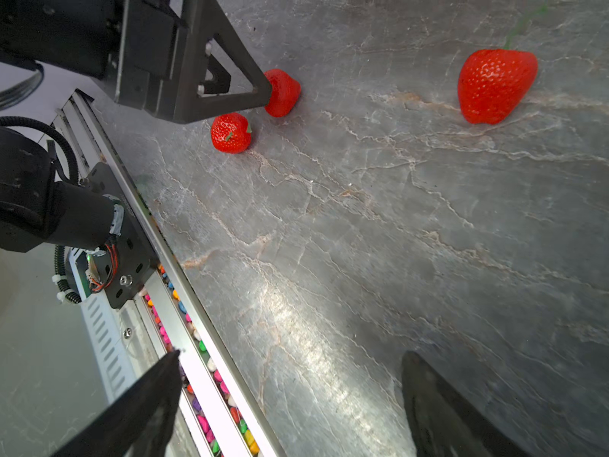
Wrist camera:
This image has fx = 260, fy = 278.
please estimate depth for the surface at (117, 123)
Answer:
368mm
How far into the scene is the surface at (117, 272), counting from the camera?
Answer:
274mm
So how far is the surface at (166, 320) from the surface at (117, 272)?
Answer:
86mm
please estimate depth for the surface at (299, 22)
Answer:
276mm
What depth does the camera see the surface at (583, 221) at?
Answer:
157mm
